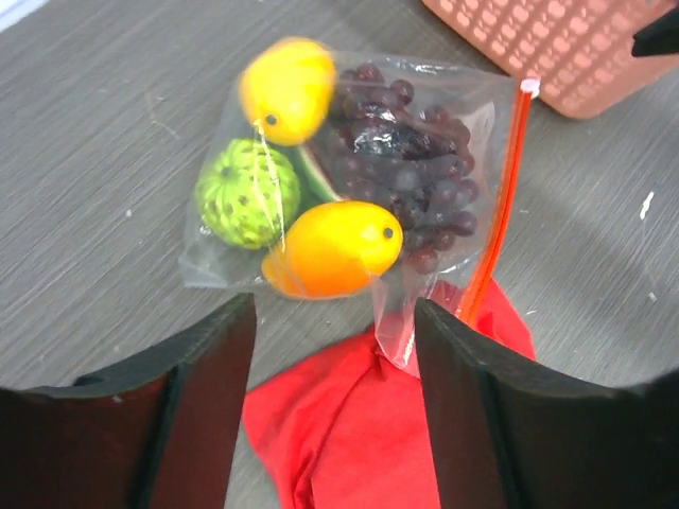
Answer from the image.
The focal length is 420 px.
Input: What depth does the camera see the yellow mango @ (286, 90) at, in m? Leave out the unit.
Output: 0.276
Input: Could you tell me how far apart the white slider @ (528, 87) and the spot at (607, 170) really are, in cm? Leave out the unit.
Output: 14.8
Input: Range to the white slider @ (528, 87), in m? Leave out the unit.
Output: 0.336
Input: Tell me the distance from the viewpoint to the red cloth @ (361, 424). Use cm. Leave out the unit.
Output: 27.7
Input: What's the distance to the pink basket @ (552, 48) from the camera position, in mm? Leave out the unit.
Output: 357
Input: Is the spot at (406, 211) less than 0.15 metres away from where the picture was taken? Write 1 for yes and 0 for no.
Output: 0
